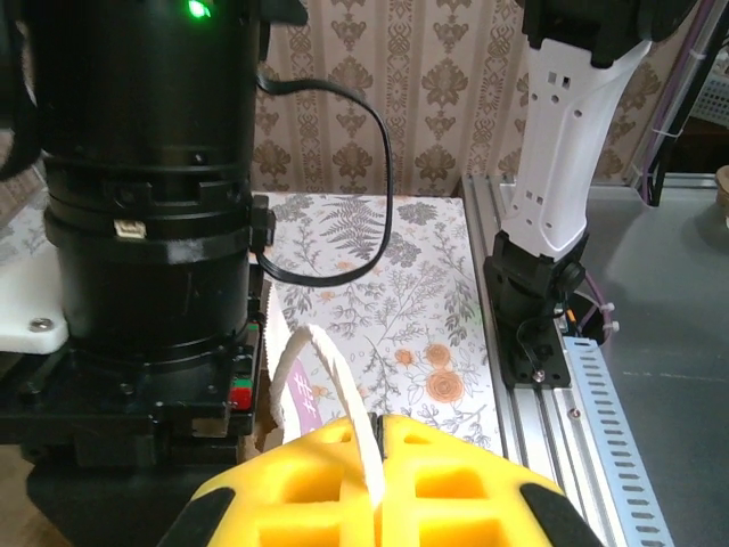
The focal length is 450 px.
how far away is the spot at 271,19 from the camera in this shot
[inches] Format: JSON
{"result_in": 5.0}

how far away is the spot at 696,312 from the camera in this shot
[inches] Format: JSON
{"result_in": 21.9}

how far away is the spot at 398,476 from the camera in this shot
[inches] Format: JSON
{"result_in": 2.6}

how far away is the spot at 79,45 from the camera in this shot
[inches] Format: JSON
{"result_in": 3.8}

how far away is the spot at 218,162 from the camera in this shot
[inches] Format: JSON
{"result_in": 4.6}

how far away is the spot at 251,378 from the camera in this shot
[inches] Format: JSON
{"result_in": 5.6}

